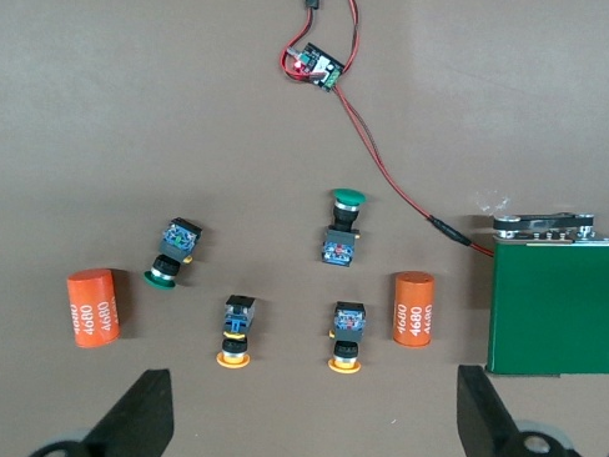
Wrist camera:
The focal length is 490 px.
The cylinders are at a depth of 54.7cm.
distance from the green buttons @ x=171, y=254 to the yellow buttons @ x=236, y=331 is roughly 11.6cm
Measured along its longest side, one of the cylinders is about 8.9cm.
